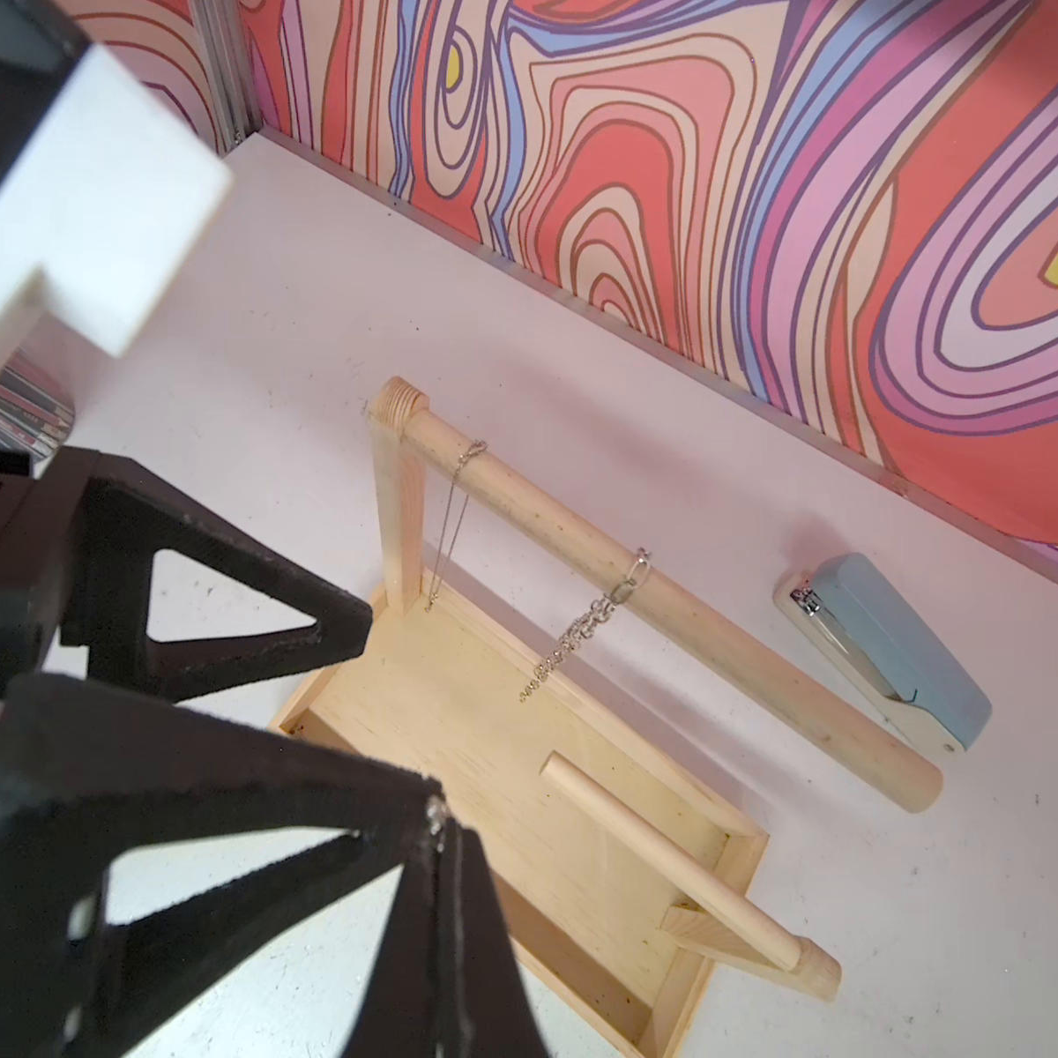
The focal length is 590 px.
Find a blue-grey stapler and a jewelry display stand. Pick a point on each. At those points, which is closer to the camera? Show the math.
Blue-grey stapler: pixel (851, 611), depth: about 43.2 cm
Jewelry display stand: pixel (668, 875), depth: about 27.6 cm
Compare the depths: 27.6 < 43.2
Closer to the camera: jewelry display stand
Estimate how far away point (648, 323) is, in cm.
60.0
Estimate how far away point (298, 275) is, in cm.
58.9
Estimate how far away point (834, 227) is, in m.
0.45
